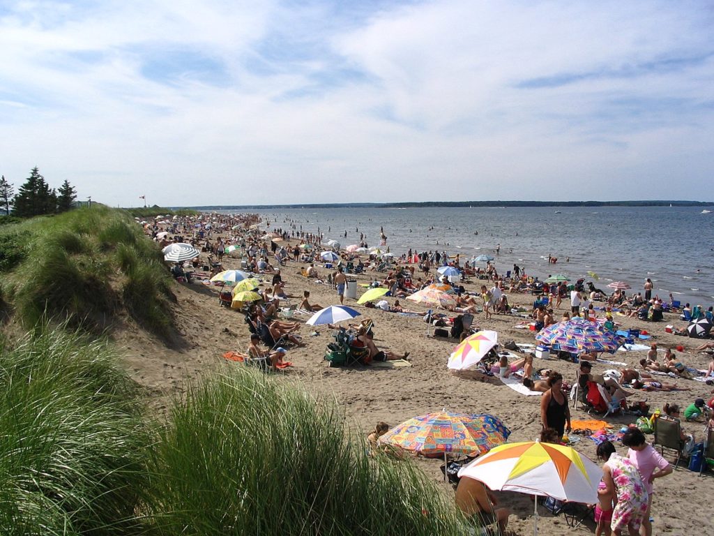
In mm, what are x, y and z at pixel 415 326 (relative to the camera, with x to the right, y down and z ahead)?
(1857, 1857, 16000)

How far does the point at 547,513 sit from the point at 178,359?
6.92 metres

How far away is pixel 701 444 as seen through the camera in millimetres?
6848

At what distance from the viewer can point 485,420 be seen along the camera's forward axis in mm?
6246

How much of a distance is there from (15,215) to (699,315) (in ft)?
146

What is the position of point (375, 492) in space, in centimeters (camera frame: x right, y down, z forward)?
(12, 141, 316)

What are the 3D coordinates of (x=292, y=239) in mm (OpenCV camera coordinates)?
(-7284, -3189, 56656)

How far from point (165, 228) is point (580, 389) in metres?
45.8

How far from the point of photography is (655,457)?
16.2ft

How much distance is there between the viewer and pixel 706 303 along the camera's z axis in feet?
85.5

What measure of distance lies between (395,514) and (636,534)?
2.96 m

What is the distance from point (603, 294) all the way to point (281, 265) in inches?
712

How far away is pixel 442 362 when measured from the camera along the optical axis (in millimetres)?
11781

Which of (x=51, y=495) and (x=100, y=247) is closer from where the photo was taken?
(x=51, y=495)

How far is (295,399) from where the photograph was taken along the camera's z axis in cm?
354

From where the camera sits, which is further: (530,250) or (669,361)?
(530,250)

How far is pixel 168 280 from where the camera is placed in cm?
1358

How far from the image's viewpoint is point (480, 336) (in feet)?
32.5

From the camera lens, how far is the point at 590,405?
28.8 ft

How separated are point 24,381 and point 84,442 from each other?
1.50 metres

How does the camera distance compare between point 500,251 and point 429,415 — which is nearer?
point 429,415

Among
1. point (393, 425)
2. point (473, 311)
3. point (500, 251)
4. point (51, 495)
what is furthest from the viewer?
point (500, 251)

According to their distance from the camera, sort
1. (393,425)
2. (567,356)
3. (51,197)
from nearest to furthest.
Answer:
1. (393,425)
2. (567,356)
3. (51,197)
